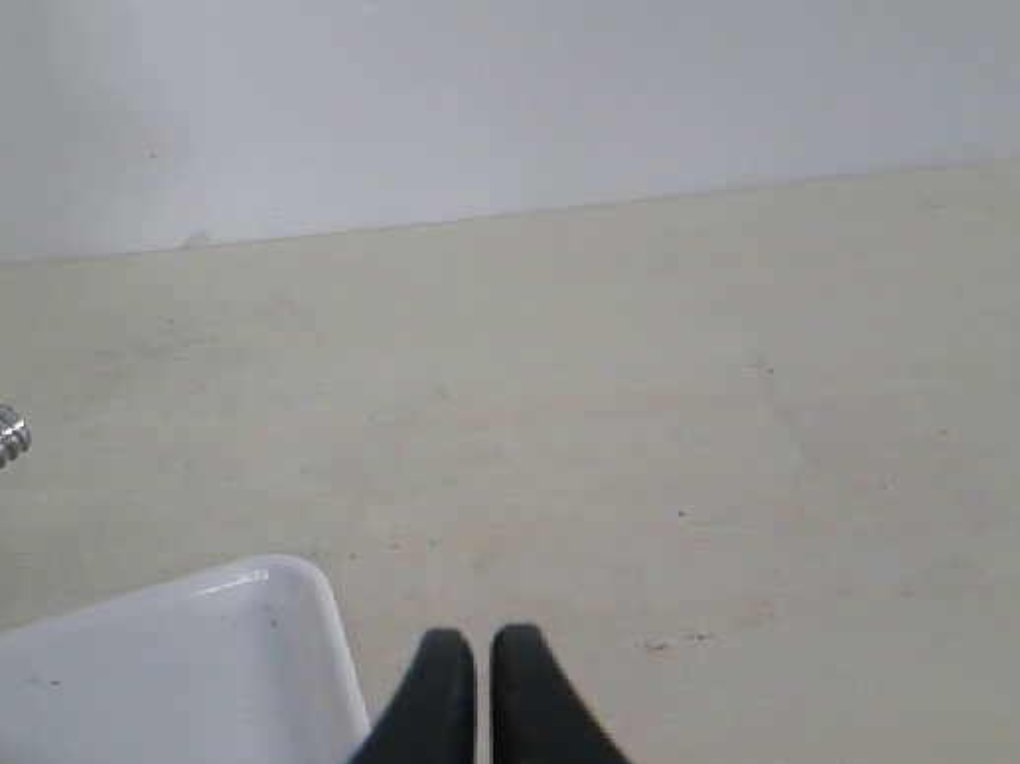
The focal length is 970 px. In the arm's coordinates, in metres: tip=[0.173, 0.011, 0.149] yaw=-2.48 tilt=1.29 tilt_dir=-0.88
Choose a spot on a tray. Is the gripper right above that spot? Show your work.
Tray: at (176, 674)
Where the gripper would land: below the picture
Offset right in the picture ≈ -0.132 m
Offset up in the picture ≈ 0.161 m
Picture right, in the arm's axes = (cos(yaw), sin(yaw)) = (cos(-2.48), sin(-2.48)) = (-0.789, -0.614)
Picture up, in the arm's axes = (-sin(yaw), cos(yaw)) = (0.614, -0.789)
Move = offset right * picture right + offset up * picture up = -0.132 * (-0.789, -0.614) + 0.161 * (0.614, -0.789) = (0.203, -0.046) m
Target = tip + move = (0.173, 0.011) + (0.203, -0.046) = (0.376, -0.035) m
Length of the move = sqrt(0.203^2 + (-0.046)^2) = 0.208 m
Lined up (within 0.02 m)? 0.208 >= 0.02, so no
